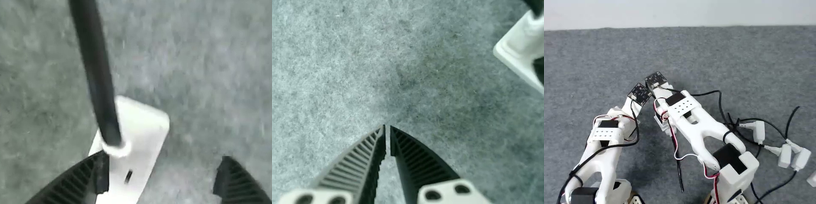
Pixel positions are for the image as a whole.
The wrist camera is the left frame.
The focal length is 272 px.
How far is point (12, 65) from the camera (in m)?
0.14
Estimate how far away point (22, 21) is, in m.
0.13
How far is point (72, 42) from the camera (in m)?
0.13
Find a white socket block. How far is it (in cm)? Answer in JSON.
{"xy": [131, 157], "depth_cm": 14.4}
